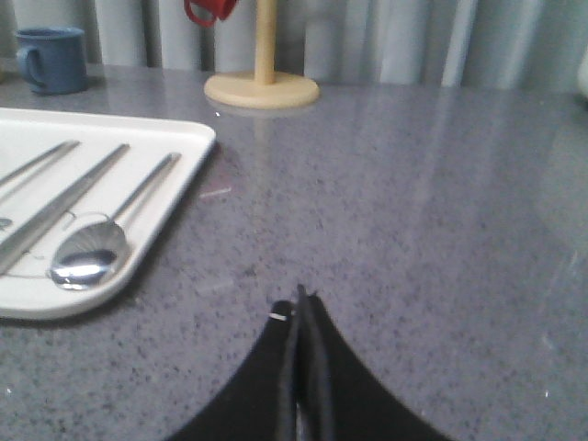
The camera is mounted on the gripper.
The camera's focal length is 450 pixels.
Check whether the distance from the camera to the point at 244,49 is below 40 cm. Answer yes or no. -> No
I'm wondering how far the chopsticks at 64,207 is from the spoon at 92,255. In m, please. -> 0.078 m
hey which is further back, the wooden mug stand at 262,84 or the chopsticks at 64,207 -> The wooden mug stand
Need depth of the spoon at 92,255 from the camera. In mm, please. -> 247 mm
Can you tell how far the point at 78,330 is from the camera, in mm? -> 213 mm
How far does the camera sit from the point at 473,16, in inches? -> 24.7 in
